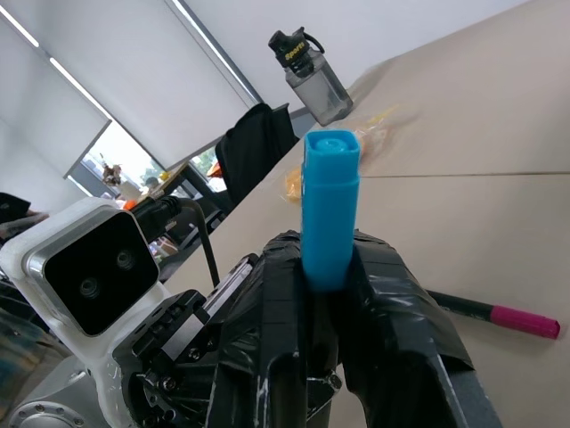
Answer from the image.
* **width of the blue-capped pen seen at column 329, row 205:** 11 mm
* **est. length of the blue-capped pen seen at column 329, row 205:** 33 mm
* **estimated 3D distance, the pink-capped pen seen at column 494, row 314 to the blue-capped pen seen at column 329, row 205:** 194 mm
